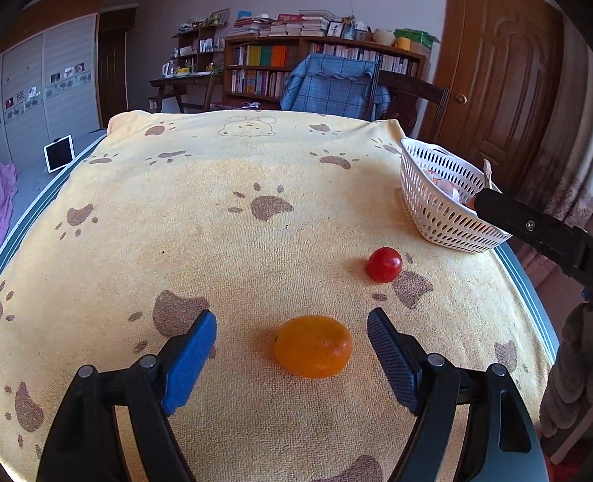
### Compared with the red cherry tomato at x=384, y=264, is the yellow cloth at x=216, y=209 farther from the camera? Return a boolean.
True

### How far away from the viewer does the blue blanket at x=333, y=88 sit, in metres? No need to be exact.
1.15 metres.

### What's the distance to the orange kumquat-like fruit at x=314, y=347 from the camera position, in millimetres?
117 millimetres.

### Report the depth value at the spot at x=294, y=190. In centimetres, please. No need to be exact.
27 centimetres.

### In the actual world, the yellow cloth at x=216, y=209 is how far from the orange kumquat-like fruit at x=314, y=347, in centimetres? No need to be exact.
17 centimetres.

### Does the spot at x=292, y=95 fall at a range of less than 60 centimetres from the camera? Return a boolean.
False

